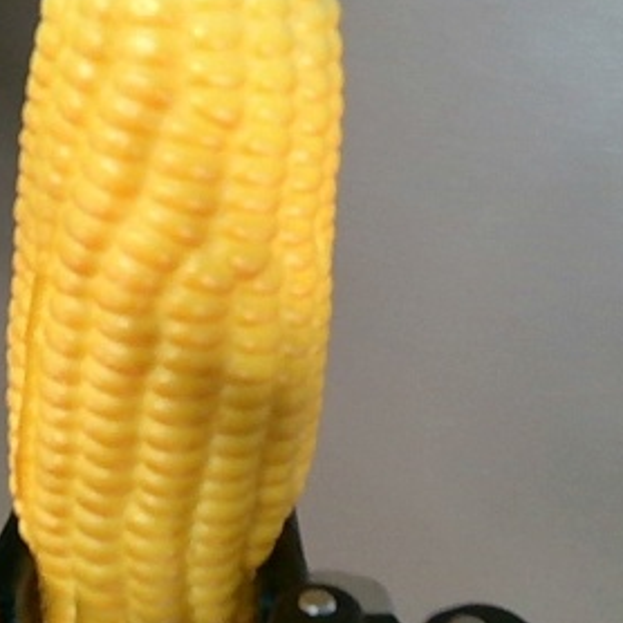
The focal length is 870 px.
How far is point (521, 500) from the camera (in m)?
0.471
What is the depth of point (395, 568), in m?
0.500
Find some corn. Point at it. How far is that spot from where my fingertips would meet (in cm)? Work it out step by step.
Where the fingertips would meet: pixel (156, 527), depth ~ 16.4 cm
Corn: pixel (187, 72), depth ~ 9.8 cm
Ahead = object depth - fingertip depth = 9.8 - 16.4 = -6.6 cm
Right of the fingertips ~ 0.8 cm
Down from the fingertips ~ -7.5 cm
Straight-line distance = sqrt(ahead**2 + right**2 + down**2) = sqrt((-6.6)**2 + 0.8**2 + (-7.5)**2) = 10.0 cm
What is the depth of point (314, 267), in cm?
11.1
